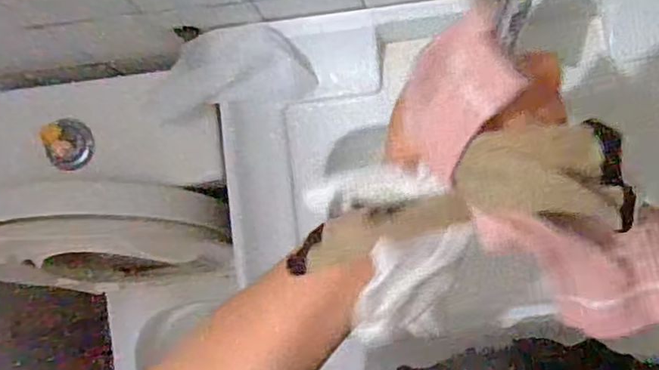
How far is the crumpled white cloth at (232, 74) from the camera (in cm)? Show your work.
Edges: (148, 105), (315, 73)
Actual size ≈ 18.2 cm
Size in pixels = √((315 - 148)² + (105 - 73)²) = 170 px
Focal length ≈ 590 px
Distance from the camera = focal length · actual size / size in pixels = 590 · 18.2 / 170 = 63.2 cm
